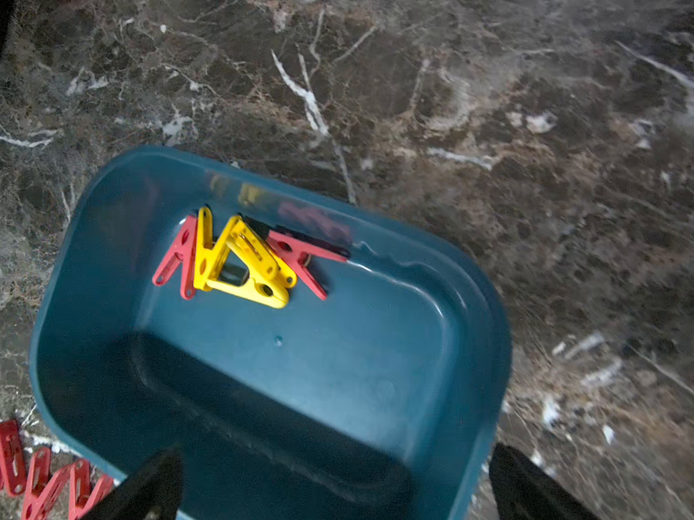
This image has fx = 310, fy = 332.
my fingertips and the red peg at (6, 469), less than 20 cm apart? (Y/N)
Answer: N.
Please say distance from gripper finger tip until the red clothespin at (181, 254). Round it.
Answer: 19 cm.
